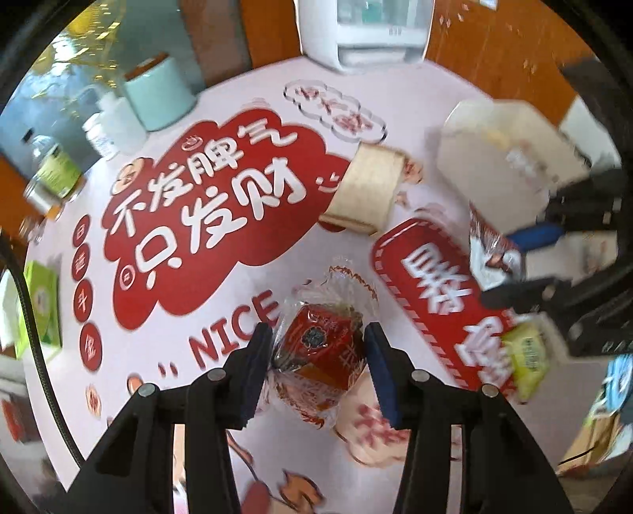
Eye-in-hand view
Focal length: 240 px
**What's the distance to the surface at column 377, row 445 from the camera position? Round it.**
The surface at column 377, row 445 has a depth from the camera of 6 in.

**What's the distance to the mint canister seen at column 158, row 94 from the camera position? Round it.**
The mint canister seen at column 158, row 94 has a depth from the camera of 10 in.

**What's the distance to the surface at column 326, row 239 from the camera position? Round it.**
The surface at column 326, row 239 has a depth from the camera of 9 in.

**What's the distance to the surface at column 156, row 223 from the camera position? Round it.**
The surface at column 156, row 223 has a depth from the camera of 10 in.

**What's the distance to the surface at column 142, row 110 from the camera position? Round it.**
The surface at column 142, row 110 has a depth from the camera of 11 in.

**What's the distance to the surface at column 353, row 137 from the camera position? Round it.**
The surface at column 353, row 137 has a depth from the camera of 11 in.

